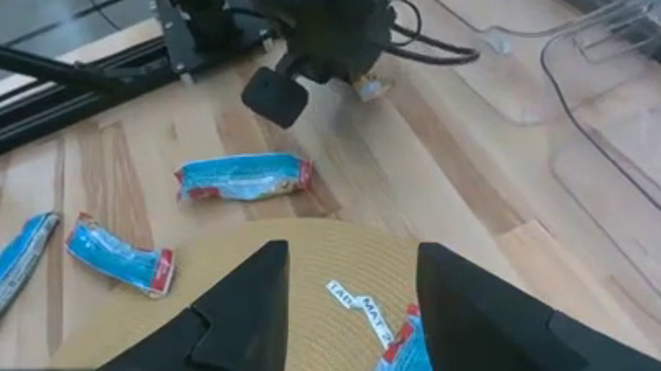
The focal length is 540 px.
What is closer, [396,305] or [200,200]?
[396,305]

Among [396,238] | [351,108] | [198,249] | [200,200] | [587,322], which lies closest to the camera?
[587,322]

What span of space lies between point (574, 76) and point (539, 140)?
3.46 inches

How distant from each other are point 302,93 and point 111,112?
29.7cm

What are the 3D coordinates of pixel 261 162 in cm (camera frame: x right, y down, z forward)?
(-6.5, -2.1, 49.3)

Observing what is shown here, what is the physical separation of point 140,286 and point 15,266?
0.453 ft

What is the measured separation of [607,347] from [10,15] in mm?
3357

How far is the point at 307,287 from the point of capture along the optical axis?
42.3 cm

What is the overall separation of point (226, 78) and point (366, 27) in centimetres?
27.2

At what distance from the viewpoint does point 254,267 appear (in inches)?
3.56

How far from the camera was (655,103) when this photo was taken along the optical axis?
470mm

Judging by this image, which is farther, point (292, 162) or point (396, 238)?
point (292, 162)

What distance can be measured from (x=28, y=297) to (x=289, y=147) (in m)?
0.278

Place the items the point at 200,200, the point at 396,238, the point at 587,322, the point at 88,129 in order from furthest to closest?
the point at 88,129 > the point at 200,200 > the point at 396,238 > the point at 587,322

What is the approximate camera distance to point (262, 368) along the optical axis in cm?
7.5

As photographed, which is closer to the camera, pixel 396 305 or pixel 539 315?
pixel 539 315

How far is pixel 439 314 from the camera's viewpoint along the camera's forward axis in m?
0.094

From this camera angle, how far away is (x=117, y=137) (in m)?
0.602

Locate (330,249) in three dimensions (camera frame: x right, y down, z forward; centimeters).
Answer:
(-0.1, 5.2, 44.2)

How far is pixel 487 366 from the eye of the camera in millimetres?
76

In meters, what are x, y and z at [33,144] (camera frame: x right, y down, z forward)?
(-0.362, -0.050, 0.632)

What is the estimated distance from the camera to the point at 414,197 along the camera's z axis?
18.10 inches

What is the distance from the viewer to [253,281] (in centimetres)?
8.4
